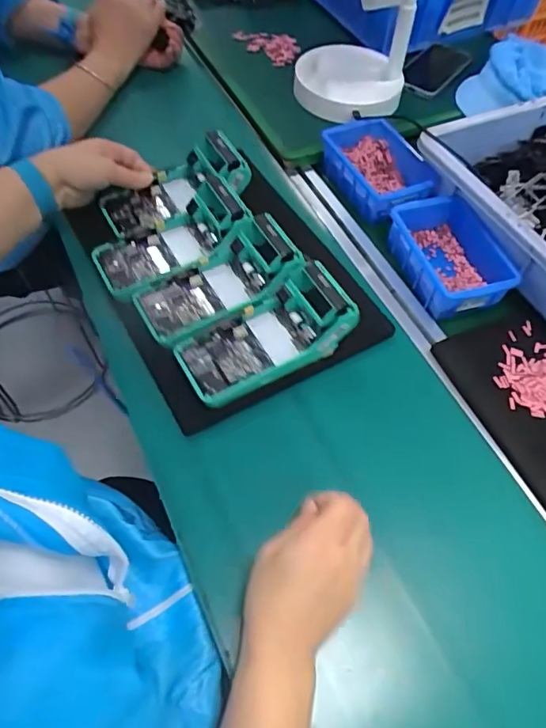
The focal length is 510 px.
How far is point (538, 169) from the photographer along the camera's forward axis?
60.1 cm

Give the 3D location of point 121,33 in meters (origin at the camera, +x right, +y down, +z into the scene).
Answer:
(-0.214, -0.467, 0.724)

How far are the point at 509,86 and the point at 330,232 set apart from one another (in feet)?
1.169

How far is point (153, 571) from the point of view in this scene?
1.430 ft

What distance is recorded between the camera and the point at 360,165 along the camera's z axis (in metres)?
0.678

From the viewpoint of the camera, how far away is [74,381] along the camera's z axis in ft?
4.333

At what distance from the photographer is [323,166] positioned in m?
0.670

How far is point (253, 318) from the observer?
0.522m

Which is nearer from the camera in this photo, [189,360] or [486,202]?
[189,360]

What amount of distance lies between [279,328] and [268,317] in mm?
16

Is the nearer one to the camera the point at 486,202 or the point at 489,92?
the point at 486,202

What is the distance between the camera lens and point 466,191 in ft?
1.930

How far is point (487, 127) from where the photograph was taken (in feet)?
2.099

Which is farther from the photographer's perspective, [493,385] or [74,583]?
[493,385]

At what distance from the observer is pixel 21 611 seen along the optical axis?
0.254 meters

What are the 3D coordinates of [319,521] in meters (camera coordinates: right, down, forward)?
(0.034, 0.116, 0.376)

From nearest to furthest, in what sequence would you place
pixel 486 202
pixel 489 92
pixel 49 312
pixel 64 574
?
pixel 64 574 → pixel 486 202 → pixel 489 92 → pixel 49 312

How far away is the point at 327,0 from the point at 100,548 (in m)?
0.866

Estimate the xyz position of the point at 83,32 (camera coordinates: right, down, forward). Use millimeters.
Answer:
(-265, -463, 715)

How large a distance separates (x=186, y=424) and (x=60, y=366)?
0.960 meters

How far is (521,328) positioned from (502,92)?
0.394m

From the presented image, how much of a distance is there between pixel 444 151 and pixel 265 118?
259mm

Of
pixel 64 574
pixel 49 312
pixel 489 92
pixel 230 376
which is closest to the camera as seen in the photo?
pixel 64 574
